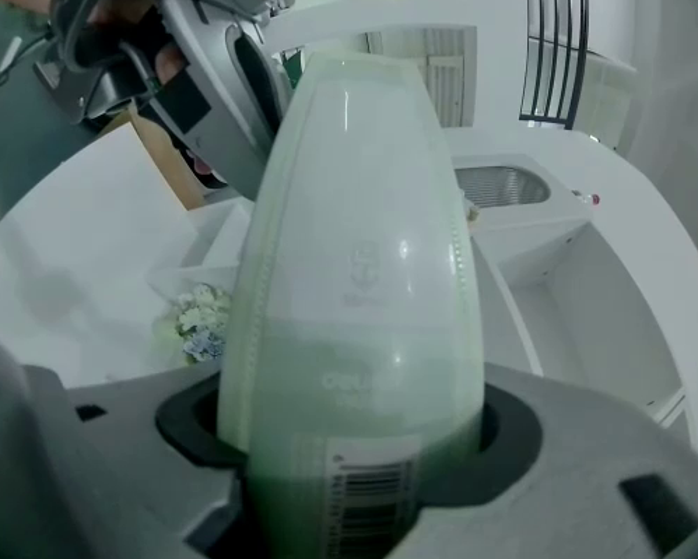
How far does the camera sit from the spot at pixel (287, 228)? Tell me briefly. Around 58 mm.
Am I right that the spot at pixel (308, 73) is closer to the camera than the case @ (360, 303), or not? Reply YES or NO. NO
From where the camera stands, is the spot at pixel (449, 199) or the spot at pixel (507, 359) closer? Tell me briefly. Closer: the spot at pixel (449, 199)
